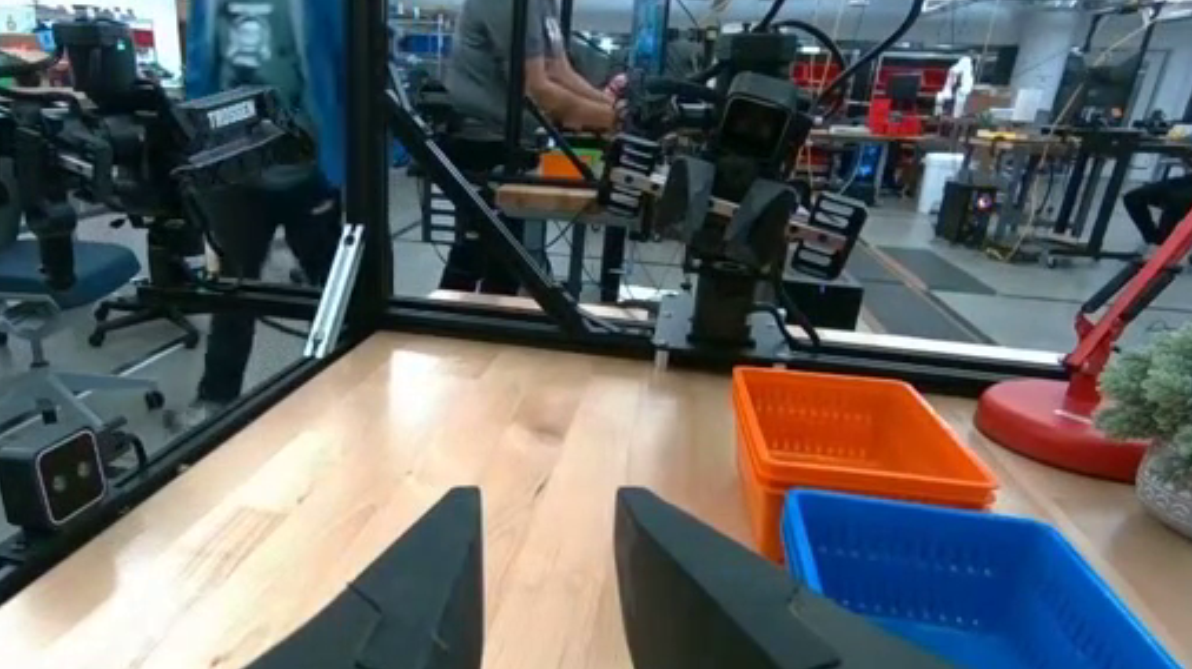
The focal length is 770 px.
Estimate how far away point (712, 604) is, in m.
0.073
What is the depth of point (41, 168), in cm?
68.1
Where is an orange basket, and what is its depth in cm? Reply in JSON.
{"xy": [846, 434], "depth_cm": 50.8}
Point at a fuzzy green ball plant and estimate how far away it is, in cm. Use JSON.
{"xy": [1171, 385], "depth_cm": 43.4}
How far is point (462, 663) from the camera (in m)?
0.077
